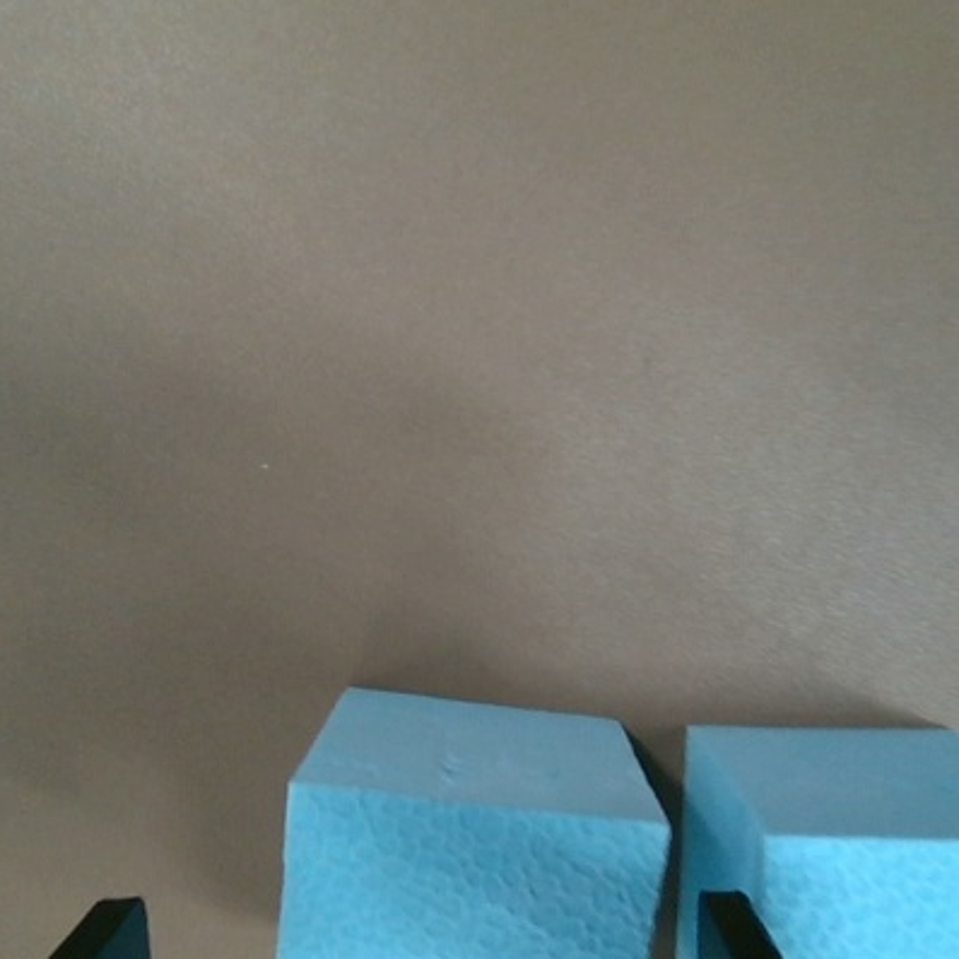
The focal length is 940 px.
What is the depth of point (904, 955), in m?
0.145
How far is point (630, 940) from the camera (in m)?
0.144
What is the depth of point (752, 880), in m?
0.150
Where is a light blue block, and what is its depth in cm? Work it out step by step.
Position in the image: (475, 846)
Edges: (282, 906), (649, 944)
Span in pixels = √((649 - 282)² + (944 - 906)²) = 369 px
Physical span ≈ 5.7 cm
Depth = focal length · physical span / span in pixels = 940 · 5.7 / 369 = 14.5 cm
